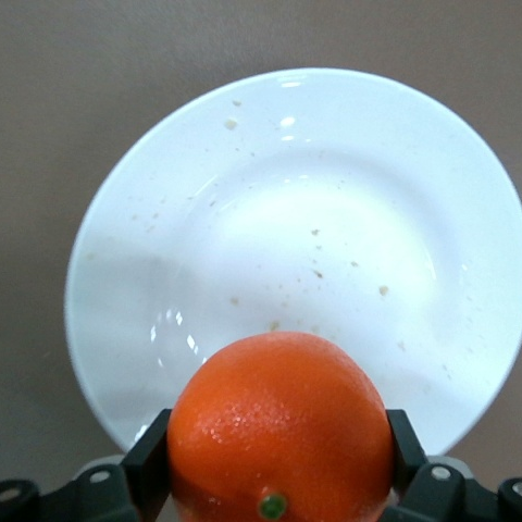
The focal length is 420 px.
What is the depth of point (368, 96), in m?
0.182
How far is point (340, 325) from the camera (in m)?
0.231
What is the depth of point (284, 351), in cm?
13.1
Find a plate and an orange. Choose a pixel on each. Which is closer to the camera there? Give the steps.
Plate: pixel (326, 203), depth ≈ 21.4 cm
Orange: pixel (278, 434), depth ≈ 11.3 cm
Comparison: 11.3 < 21.4
Closer: orange
